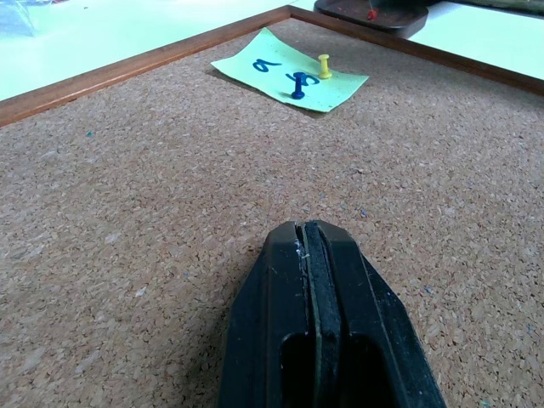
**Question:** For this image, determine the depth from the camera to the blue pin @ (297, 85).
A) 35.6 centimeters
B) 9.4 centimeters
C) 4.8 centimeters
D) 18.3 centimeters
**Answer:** D

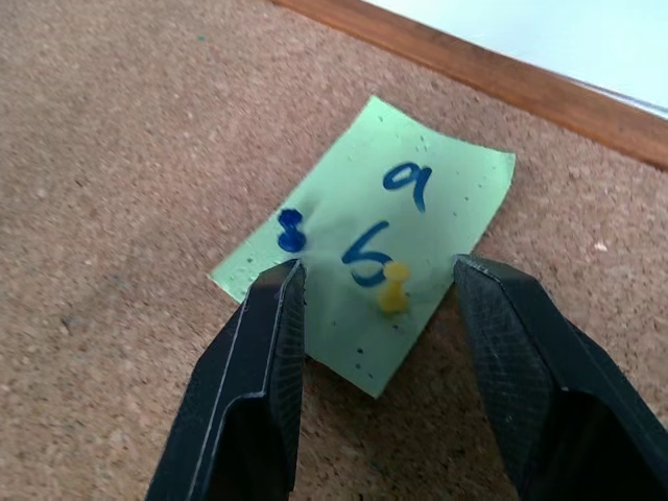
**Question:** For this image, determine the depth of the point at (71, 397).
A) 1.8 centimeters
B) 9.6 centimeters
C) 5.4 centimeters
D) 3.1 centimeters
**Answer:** B

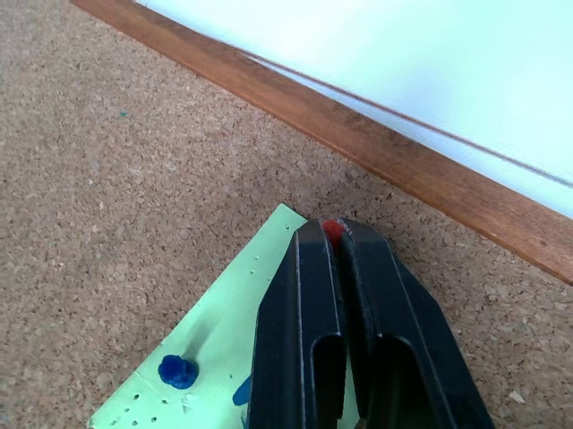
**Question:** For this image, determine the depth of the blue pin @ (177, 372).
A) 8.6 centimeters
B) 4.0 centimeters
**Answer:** A

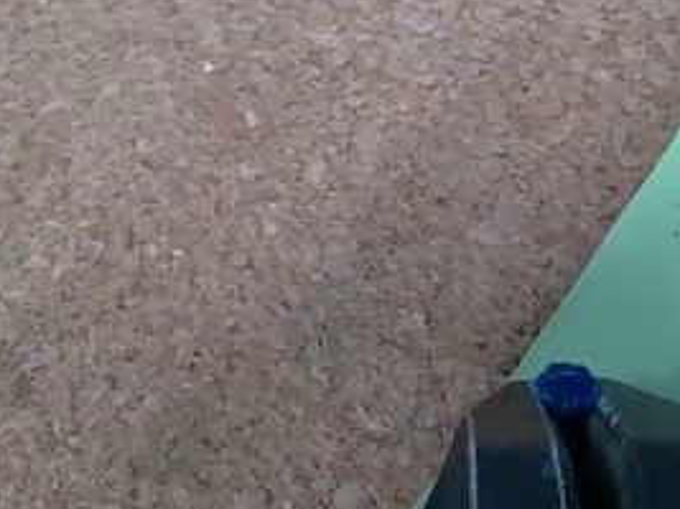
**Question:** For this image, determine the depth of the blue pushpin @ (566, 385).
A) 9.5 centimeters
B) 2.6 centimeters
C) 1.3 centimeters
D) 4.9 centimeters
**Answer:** A

